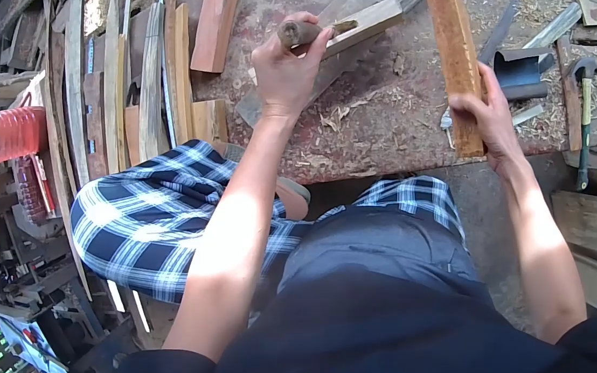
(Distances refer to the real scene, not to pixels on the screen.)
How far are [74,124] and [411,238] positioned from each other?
0.940 meters

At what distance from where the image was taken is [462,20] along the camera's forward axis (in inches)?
13.29

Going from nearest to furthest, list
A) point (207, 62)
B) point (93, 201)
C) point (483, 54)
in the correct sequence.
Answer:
point (93, 201)
point (483, 54)
point (207, 62)

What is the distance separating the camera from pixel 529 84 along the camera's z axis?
0.461 m

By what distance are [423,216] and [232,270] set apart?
27.3 cm

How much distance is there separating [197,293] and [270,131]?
0.614 feet

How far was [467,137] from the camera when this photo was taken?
1.260ft

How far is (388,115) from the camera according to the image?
0.579 meters

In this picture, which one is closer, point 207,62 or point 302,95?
point 302,95

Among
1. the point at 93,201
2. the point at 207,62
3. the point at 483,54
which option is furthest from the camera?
the point at 207,62

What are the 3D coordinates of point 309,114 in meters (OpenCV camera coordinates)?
(0.019, -0.137, 0.622)

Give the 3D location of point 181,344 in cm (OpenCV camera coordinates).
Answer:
(-10.2, 13.3, 24.7)

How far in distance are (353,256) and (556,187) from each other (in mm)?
1170

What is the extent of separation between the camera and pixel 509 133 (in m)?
0.336

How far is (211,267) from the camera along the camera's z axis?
31.6 cm

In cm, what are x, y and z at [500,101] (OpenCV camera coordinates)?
(25.4, -10.9, 35.4)

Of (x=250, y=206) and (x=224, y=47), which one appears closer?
(x=250, y=206)

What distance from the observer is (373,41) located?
1.805 ft

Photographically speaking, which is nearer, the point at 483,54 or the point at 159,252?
the point at 159,252

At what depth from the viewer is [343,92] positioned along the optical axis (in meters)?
0.592

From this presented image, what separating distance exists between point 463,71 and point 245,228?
31.7 cm

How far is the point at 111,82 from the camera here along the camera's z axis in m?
0.706

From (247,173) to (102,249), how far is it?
183 millimetres
